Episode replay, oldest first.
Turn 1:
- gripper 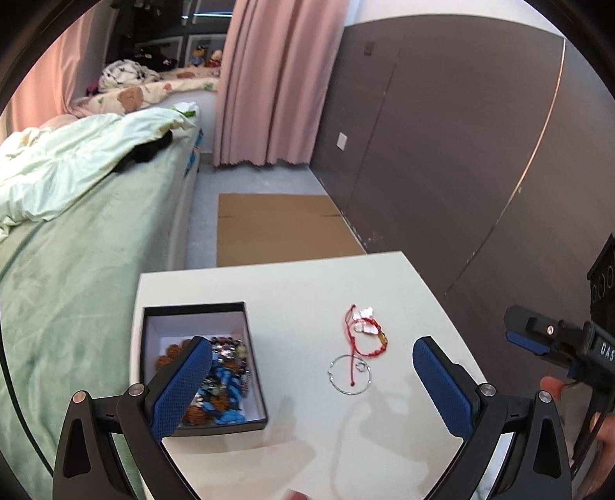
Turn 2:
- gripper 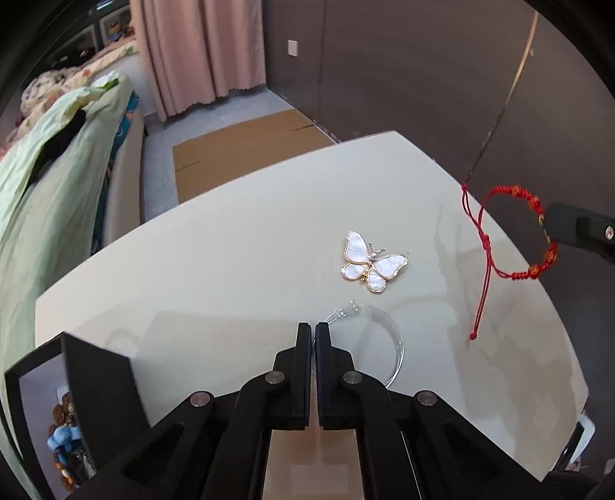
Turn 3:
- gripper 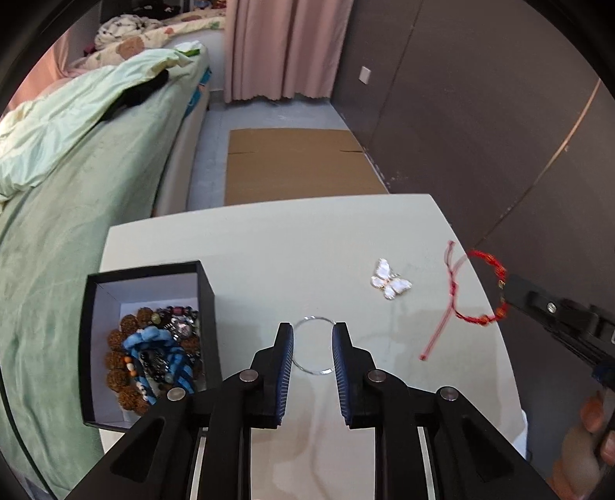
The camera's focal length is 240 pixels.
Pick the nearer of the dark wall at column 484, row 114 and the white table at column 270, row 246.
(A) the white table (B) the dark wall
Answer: A
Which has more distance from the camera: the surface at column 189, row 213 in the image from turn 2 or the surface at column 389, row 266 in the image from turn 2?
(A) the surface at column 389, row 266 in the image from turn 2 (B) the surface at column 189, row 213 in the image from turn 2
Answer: B
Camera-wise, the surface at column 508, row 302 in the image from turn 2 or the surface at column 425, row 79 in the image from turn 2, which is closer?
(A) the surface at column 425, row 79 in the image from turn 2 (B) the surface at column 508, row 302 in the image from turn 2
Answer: B
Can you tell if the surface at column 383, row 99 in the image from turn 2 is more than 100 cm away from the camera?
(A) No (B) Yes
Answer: A
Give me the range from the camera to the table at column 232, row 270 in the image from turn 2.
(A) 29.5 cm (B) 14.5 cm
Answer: B
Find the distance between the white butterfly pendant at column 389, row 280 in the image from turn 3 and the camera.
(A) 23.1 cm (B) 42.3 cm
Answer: A
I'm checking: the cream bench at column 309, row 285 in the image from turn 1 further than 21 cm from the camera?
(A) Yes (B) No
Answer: A
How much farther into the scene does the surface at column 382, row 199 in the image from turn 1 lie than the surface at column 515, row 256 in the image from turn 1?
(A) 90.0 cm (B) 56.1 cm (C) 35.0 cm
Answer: B
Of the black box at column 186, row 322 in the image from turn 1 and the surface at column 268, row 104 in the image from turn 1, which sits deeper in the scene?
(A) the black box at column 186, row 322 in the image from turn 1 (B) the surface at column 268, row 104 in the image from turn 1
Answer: B
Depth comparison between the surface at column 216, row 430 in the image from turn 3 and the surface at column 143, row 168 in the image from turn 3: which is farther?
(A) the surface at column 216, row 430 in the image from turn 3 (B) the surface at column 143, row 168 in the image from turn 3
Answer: B
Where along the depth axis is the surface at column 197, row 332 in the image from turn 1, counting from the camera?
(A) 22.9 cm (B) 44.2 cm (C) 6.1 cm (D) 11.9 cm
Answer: A
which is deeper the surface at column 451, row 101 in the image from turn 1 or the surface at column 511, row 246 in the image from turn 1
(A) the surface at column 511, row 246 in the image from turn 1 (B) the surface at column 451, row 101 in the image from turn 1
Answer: B
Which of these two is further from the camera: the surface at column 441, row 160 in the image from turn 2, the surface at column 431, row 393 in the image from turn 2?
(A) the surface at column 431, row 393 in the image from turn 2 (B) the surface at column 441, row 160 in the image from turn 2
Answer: B
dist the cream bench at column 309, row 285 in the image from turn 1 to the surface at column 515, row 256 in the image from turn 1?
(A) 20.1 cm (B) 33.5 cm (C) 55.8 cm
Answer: C
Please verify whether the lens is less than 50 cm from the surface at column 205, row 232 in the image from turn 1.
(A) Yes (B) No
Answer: B
